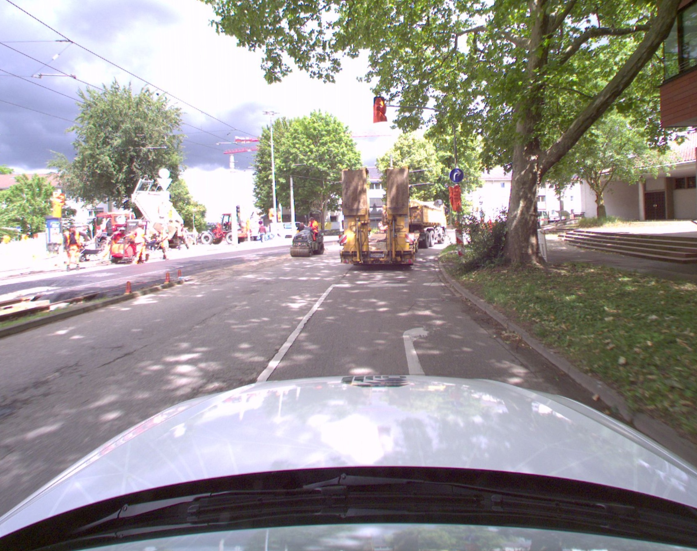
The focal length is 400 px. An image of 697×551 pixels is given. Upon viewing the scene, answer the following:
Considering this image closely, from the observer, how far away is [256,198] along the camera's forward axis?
55061 mm

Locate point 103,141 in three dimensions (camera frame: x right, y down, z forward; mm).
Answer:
(-28300, -15426, 46132)

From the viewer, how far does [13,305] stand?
9.74 meters

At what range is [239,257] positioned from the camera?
67.8 ft

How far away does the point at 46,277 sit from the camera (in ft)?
46.4

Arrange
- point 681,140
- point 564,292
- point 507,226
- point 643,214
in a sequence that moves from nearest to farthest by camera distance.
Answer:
1. point 564,292
2. point 507,226
3. point 681,140
4. point 643,214

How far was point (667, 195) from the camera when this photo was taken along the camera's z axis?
32013 mm

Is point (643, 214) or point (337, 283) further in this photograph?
point (643, 214)

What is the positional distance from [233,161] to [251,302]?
77.2 ft

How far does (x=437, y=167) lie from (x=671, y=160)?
33.4 metres

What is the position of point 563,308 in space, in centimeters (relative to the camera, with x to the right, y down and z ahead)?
(319, 47, 588)

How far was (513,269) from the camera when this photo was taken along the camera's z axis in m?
9.41

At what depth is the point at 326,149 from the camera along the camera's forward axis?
4165cm

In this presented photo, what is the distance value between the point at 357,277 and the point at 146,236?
11.1 metres

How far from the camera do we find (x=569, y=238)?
2030 centimetres

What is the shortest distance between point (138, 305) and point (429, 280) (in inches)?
276

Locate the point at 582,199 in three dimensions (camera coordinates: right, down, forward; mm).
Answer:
(21044, -6687, 34295)

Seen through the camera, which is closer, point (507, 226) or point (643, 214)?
point (507, 226)

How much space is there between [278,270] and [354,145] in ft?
114

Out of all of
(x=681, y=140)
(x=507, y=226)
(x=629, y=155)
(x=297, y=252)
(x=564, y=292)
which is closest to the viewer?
(x=564, y=292)

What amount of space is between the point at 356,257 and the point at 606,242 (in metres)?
11.4

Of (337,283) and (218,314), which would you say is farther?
(337,283)

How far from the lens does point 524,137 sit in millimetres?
9414
